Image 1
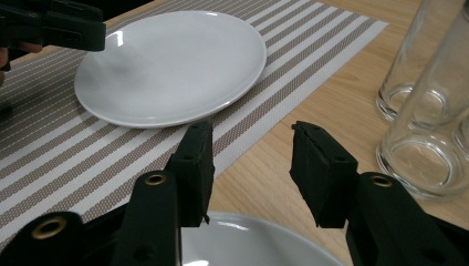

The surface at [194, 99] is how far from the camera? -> approx. 22.9 cm
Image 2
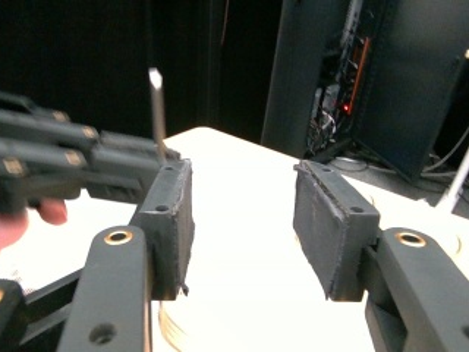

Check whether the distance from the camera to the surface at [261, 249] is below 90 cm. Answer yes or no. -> yes
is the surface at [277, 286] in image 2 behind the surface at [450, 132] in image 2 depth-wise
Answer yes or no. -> no
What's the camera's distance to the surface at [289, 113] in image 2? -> approx. 158.8 cm
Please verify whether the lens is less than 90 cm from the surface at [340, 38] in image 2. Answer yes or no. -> no
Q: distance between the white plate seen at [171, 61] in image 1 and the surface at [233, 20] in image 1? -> approx. 9.2 cm
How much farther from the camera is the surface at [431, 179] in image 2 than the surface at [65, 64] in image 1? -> 150.0 cm
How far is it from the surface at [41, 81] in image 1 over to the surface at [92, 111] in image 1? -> approx. 12.5 cm
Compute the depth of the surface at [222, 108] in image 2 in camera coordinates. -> approx. 161.0 cm
